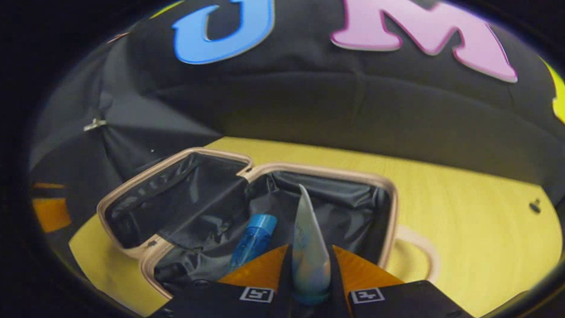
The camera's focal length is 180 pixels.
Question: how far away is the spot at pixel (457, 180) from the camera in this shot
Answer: About 10.5 inches

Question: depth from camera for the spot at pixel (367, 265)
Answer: About 3.4 inches

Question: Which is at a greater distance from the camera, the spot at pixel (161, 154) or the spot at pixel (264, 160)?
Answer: The spot at pixel (161, 154)

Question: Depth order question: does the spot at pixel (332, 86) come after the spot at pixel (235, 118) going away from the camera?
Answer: No

